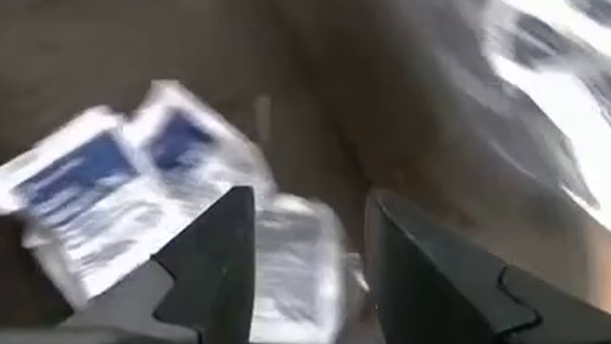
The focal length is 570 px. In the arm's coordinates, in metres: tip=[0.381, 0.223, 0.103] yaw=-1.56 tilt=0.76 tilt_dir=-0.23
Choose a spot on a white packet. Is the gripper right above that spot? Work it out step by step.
White packet: at (81, 183)
Where the gripper would land: (239, 278)
Gap right in the picture ≈ -0.052 m
Gap up in the picture ≈ 0.026 m
Picture right, in the arm's axes = (cos(yaw), sin(yaw)) = (cos(-1.56), sin(-1.56)) = (0.011, -1.000)
Picture up, in the arm's axes = (-sin(yaw), cos(yaw)) = (1.000, 0.011)
Move = gap right × picture right + gap up × picture up = -0.052 × (0.011, -1.000) + 0.026 × (1.000, 0.011) = (0.025, 0.052) m
New position = tip + move = (0.381, 0.223) + (0.025, 0.052) = (0.406, 0.275) m
Distance to move = √(0.025² + 0.052²) = 0.058 m
Lined up (within 0.02 m)? 0.058 ≥ 0.02, so no
